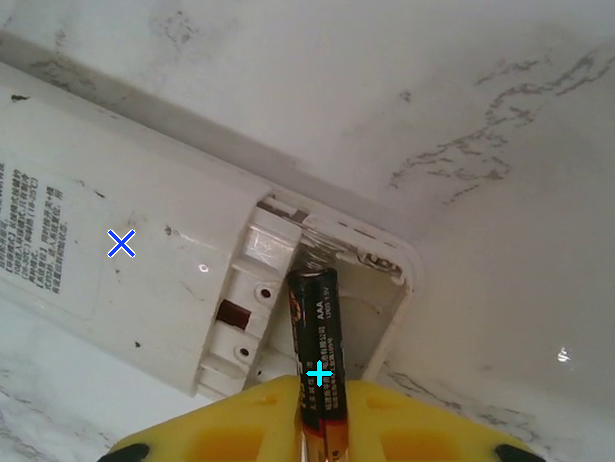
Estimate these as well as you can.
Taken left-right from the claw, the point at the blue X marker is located 41 mm to the left.
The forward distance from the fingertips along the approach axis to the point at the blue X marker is 10 mm.
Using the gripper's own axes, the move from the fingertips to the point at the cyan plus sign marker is 1 mm to the left, 13 mm up and 6 mm back.
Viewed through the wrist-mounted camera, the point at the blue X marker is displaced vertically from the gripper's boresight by 32 mm up.
